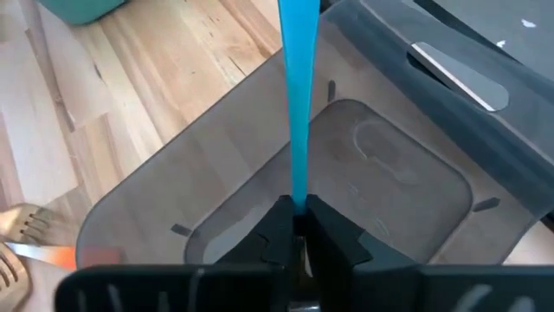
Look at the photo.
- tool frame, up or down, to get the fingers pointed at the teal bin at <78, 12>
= up
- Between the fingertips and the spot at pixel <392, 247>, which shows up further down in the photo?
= the spot at pixel <392, 247>
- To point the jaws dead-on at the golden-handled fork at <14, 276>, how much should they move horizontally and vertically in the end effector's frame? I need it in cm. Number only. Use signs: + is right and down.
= (-19.2, 9.0)
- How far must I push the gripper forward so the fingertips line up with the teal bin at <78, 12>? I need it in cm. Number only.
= 20.5
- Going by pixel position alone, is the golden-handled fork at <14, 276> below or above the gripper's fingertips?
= below
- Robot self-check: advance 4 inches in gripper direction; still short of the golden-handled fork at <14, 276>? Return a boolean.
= false
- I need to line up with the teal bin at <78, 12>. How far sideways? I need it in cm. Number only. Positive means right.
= -20.1
